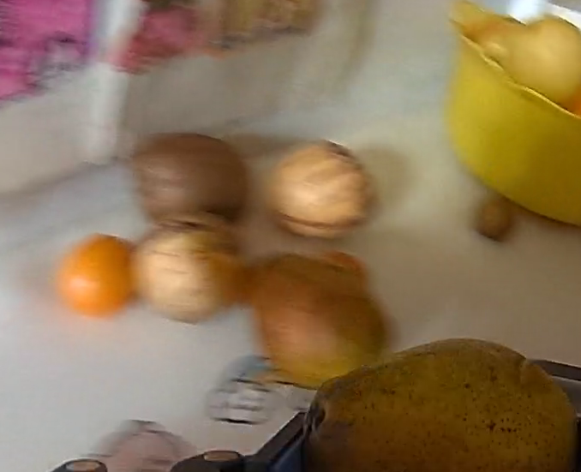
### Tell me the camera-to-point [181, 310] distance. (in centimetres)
25.3 centimetres

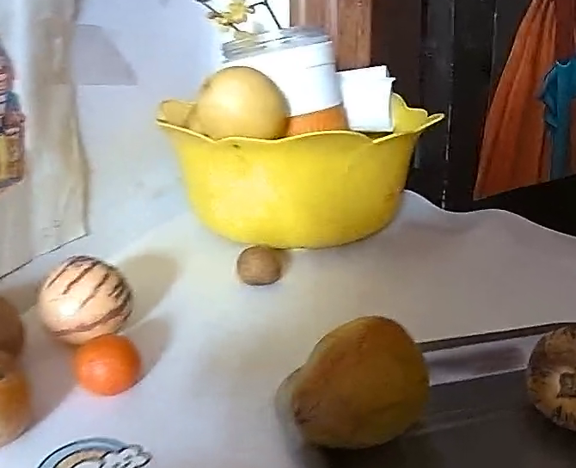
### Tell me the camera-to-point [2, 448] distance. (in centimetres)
26.5 centimetres

